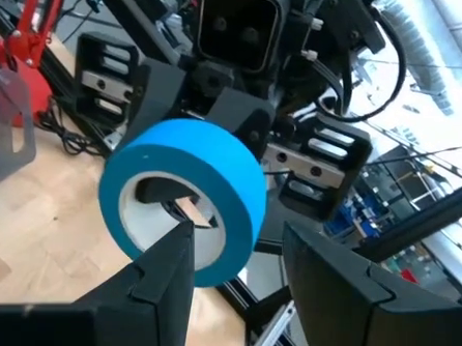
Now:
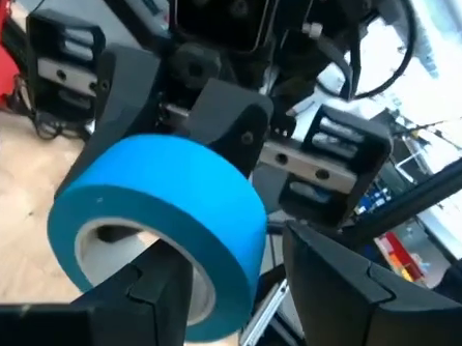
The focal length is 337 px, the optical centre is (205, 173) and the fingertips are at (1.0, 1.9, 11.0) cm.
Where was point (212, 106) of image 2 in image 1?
[226, 107]
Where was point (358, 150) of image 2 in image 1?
[347, 153]
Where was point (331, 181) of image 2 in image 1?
[324, 178]
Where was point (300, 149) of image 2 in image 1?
[299, 151]
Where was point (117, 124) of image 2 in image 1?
[151, 118]
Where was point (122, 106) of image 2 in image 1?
[155, 105]
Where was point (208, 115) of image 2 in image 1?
[223, 114]
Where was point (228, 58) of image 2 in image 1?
[240, 74]
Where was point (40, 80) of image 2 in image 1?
[82, 88]
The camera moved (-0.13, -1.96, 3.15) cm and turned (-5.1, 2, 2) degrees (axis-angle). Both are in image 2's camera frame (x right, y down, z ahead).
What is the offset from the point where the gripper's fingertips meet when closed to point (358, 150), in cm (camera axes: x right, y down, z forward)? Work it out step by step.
Same point in image 1: (347, 153)
Lens distortion: small
With the camera's turn undone = (347, 153) rotated by (5.1, -2, -2) degrees = (333, 118)
Disparity in y = 118 - 150 = -32 px
Pixels from centre = 118 - 173 = -55 px
Depth = (focal length · move down - pixels from centre · move ahead) / disparity = (337 · (-1.96) - (-55) · 3.15) / (-32) = (-660.52 - (-173.25)) / (-32) = -487.27 / (-32) = 15.2 cm
Right of the camera = (x - centre x) · depth / focal length = (358 - 205) · 15.2 / 337 = 6.9 cm
Down from the camera = (y - centre y) · depth / focal length = (150 - 173) · 15.2 / 337 = -1.0 cm
From the fingertips = (right, down, depth) - fingertips = (6.9, -1.0, 15.2) - (1.0, 1.9, 11.0) = (5.9, -2.9, 4.2) cm
Between the fingers? no
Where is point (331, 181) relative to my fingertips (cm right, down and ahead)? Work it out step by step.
Same point in image 1: (324, 178)
Lens distortion: small
With the camera's turn undone = (324, 178) rotated by (5.1, -2, -2) degrees = (311, 144)
Disparity in y = 144 - 181 = -37 px
Pixels from centre = 144 - 173 = -29 px
Depth = (focal length · move down - pixels from centre · move ahead) / disparity = (337 · (-1.96) - (-29) · 3.15) / (-37) = (-660.52 - (-91.35)) / (-37) = -569.17 / (-37) = 15.4 cm
Right of the camera = (x - centre x) · depth / focal length = (331 - 205) · 15.4 / 337 = 5.8 cm
Down from the camera = (y - centre y) · depth / focal length = (181 - 173) · 15.4 / 337 = 0.4 cm
From the fingertips = (right, down, depth) - fingertips = (5.8, 0.4, 15.4) - (1.0, 1.9, 11.0) = (4.8, -1.5, 4.4) cm
Between the fingers? no
